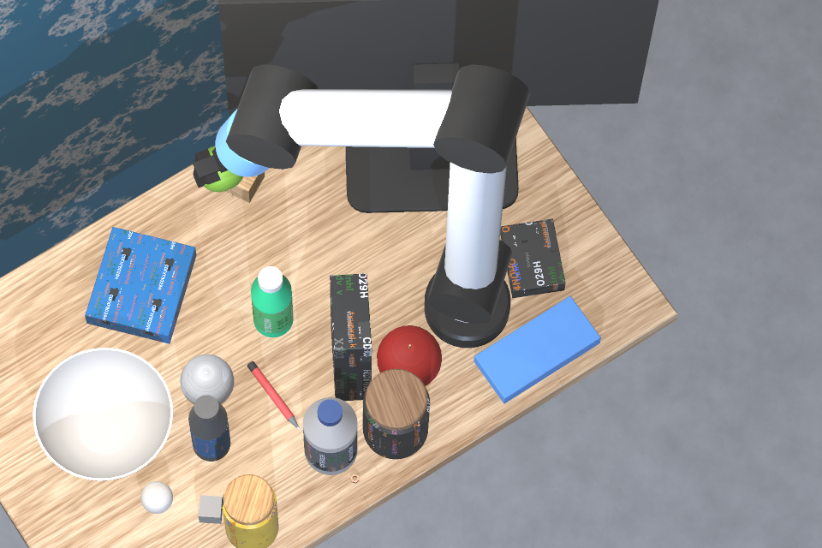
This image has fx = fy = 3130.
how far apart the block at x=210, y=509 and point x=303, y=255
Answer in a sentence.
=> The block at x=210, y=509 and point x=303, y=255 sit about 36 centimetres from each other.
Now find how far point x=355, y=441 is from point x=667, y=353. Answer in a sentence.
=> As the crow flies, point x=667, y=353 to point x=355, y=441 is 117 centimetres.
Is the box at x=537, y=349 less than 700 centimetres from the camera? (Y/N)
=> Y.
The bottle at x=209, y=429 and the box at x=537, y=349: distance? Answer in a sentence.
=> A straight line from the bottle at x=209, y=429 to the box at x=537, y=349 would be 43 centimetres long.
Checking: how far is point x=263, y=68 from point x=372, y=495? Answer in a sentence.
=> The Euclidean distance from point x=263, y=68 to point x=372, y=495 measures 63 centimetres.
